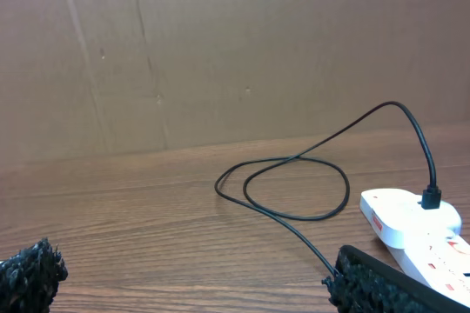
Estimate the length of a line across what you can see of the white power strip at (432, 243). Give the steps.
Real size ≈ 6.6 cm
Edges: (401, 266), (460, 224)
Apparent size = √((460 - 401)² + (266 - 224)²) = 72 px
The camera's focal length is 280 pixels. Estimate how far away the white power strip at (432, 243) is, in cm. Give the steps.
Depth = focal length × real size / apparent size = 280 × 6.6 / 72 = 25.7 cm
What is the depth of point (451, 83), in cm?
53.7
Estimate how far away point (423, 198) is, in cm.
27.6
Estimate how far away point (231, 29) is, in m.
0.546
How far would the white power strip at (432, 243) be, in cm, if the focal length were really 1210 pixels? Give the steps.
Depth = focal length × real size / apparent size = 1210 × 6.6 / 72 = 110.9 cm
